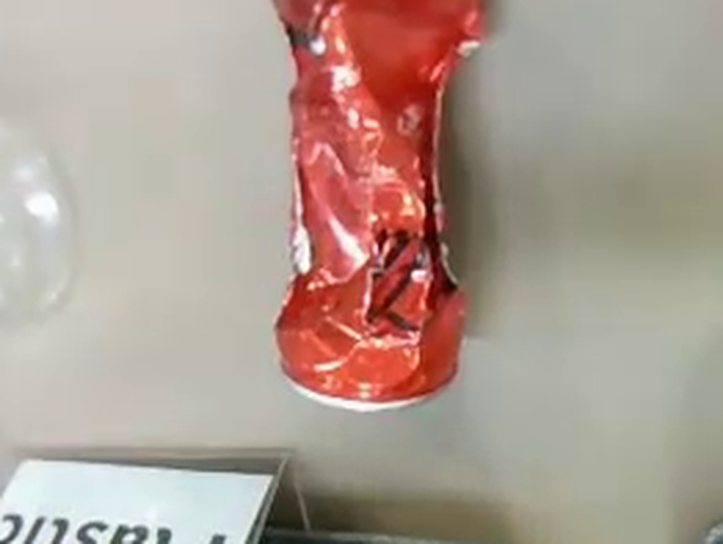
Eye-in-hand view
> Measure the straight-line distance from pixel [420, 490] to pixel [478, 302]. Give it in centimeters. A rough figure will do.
About 7 cm
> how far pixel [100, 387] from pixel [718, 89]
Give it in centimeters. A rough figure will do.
About 23 cm
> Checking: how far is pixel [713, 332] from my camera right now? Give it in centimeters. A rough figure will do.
About 28 cm
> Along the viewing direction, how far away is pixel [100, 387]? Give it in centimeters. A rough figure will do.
About 35 cm
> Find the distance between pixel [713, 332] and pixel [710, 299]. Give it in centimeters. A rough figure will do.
About 1 cm
